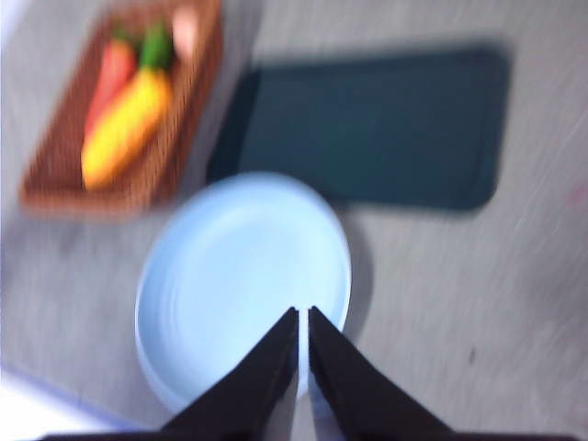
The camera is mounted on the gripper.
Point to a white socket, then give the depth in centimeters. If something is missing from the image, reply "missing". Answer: missing
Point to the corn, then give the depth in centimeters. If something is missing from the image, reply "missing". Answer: (125, 125), 45 centimetres
